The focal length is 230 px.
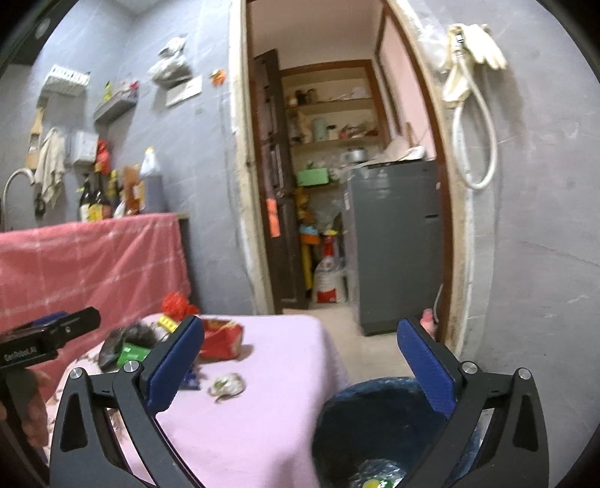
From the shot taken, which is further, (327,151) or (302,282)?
(327,151)

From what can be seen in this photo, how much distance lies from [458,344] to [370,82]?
6.758 feet

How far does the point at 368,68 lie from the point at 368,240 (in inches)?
67.84

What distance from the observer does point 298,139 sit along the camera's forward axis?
73.18 inches

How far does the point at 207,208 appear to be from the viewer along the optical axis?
0.740 m

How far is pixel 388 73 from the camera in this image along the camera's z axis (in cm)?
134.4

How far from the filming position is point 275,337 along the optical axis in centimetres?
37.3

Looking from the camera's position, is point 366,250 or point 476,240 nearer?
point 476,240

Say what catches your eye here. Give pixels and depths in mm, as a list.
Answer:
- blue bin (378,424): 343 mm

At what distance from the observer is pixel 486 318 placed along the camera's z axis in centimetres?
61.0

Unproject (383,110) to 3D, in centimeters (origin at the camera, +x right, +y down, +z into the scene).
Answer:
(73.3, -119.5, 161.0)

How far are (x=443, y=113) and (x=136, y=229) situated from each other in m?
0.998

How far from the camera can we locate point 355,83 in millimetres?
1721

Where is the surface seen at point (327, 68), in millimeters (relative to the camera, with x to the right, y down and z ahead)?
(278, -1667, 1623)

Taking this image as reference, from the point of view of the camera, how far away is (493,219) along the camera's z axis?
55.7cm

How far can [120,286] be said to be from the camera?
0.430 m

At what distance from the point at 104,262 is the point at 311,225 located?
1371 millimetres

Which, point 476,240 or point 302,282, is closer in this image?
point 476,240
